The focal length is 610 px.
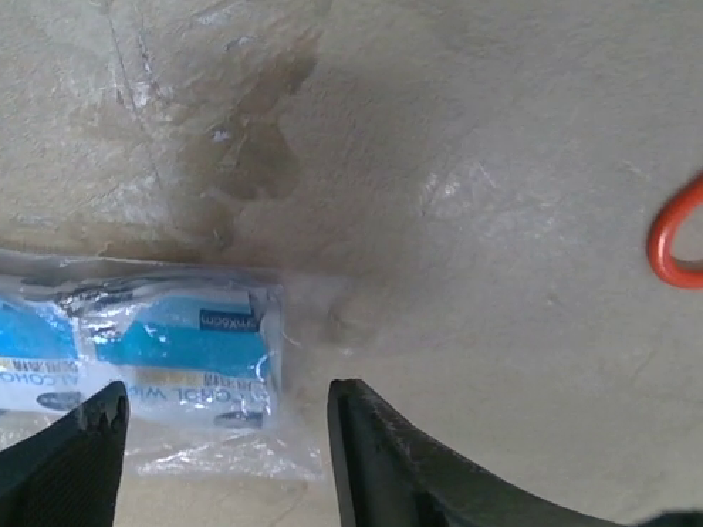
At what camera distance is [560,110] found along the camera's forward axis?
125 millimetres

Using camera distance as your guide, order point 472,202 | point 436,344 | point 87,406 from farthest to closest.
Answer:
point 436,344
point 472,202
point 87,406

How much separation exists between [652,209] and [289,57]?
8.3 cm

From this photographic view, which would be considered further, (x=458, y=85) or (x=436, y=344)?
(x=436, y=344)

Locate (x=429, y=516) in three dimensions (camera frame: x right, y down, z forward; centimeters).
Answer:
(1.0, 3.1, 7.6)

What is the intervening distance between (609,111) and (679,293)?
5.2cm

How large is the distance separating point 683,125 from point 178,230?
106 millimetres

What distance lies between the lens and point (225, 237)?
0.140 metres

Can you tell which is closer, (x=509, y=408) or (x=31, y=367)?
(x=31, y=367)

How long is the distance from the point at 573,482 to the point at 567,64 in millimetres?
130

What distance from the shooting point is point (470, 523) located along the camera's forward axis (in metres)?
0.067

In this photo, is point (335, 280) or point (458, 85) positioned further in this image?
point (335, 280)

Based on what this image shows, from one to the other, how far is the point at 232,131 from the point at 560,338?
9.6 cm

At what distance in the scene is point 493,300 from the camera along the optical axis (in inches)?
5.99

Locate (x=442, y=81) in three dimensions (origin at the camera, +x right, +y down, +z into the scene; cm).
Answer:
(1.7, -3.5, 12.1)

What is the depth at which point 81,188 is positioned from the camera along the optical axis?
131 mm

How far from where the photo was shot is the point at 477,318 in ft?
0.511

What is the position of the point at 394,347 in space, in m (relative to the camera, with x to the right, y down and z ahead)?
(0.010, 0.022, 0.160)

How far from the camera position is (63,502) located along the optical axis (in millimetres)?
89

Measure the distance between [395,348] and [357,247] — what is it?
33 mm

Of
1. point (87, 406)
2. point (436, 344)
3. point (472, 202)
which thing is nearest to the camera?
point (87, 406)

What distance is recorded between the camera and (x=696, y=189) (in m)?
0.135

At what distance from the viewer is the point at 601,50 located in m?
0.119
